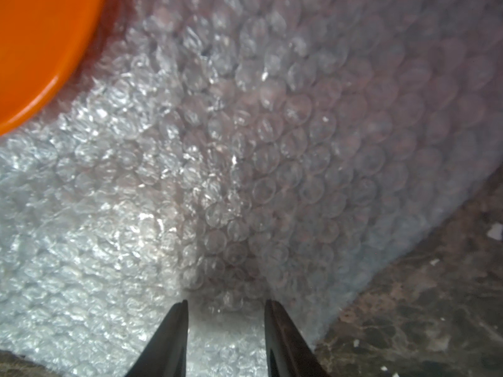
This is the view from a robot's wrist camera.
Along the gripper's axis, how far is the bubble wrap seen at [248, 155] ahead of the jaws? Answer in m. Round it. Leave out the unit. 0.02
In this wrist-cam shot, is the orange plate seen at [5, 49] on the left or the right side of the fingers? left
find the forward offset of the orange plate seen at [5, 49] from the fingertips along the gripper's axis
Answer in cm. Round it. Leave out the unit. 3
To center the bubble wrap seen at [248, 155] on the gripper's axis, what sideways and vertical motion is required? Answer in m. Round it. right by 0.01 and up by 0.06
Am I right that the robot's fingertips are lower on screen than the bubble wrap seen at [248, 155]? yes
